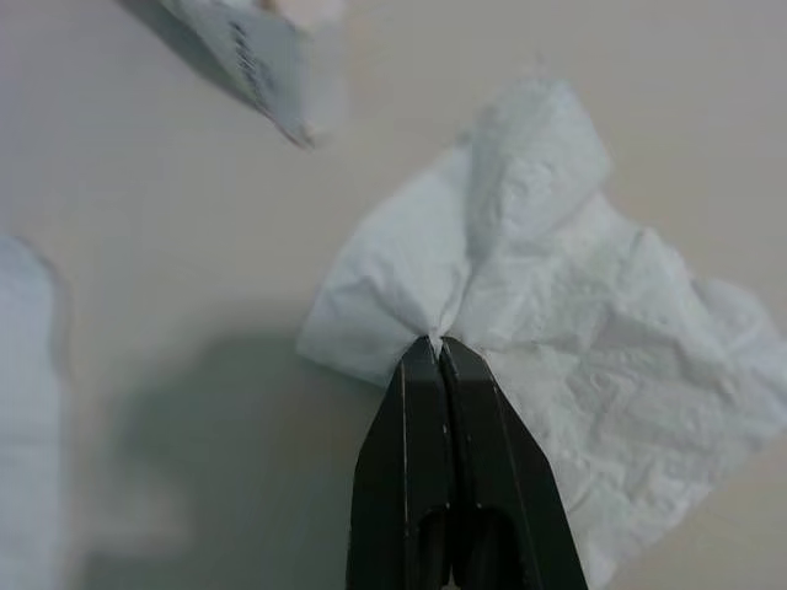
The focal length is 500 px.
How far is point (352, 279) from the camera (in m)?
0.103
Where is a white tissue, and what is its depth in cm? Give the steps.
Position in the image: (643, 371)
Edge pixels: (404, 186), (693, 506)
Size in the image = √((693 − 404)² + (506 − 186)²) = 431 px
True size ≈ 8.5 cm
Distance = focal length × true size / size in the image = 500 × 8.5 / 431 = 9.9 cm
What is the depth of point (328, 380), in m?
0.102
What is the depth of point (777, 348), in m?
0.090
